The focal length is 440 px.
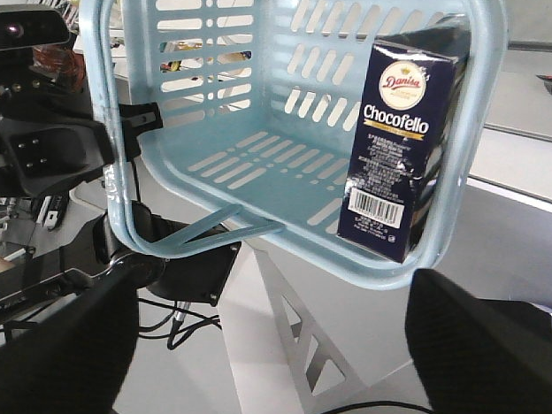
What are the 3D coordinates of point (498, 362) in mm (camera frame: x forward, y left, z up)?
(80, -40, -28)

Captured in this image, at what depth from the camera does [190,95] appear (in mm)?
372

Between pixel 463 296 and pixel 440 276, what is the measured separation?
13mm

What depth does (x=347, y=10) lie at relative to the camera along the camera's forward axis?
36.9 centimetres

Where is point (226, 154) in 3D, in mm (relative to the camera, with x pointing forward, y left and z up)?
(419, 47, 51)

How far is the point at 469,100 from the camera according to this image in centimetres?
20.6

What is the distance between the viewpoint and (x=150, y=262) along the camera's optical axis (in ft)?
1.367

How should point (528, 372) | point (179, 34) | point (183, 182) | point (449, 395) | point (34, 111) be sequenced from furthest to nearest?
point (183, 182), point (179, 34), point (34, 111), point (449, 395), point (528, 372)

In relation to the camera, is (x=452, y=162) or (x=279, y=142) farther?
(x=279, y=142)

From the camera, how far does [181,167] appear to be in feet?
1.246

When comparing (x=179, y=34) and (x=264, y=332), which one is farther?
(x=264, y=332)

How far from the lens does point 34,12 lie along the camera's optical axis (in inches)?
11.10

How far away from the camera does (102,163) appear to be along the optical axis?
10.97 inches

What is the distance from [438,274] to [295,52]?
34.9cm

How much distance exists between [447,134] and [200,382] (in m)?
1.466

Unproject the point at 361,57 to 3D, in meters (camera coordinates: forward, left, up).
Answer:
(0.381, -0.075, 0.132)

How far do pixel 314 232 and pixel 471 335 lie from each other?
0.216m

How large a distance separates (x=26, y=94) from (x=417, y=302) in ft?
0.851

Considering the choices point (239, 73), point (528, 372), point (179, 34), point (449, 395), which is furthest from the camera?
point (239, 73)

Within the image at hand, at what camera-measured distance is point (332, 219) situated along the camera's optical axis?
0.320 meters

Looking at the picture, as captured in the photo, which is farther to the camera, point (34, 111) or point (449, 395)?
point (34, 111)

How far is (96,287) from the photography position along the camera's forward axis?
0.103m

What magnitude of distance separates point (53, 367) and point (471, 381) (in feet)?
0.260
